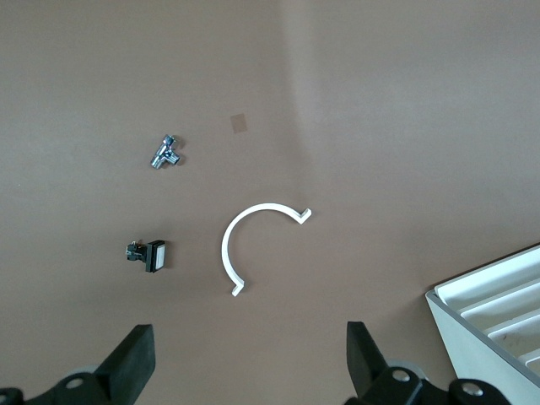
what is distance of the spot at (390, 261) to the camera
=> 58.4cm
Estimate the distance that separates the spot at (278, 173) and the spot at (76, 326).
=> 46.0cm
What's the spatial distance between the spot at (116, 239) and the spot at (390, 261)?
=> 48.7cm
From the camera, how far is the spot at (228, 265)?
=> 57.0cm
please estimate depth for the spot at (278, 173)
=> 56.4cm
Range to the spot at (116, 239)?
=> 57.4cm
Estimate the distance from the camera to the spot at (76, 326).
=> 59.2cm
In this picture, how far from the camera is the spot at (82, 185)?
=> 56.3cm
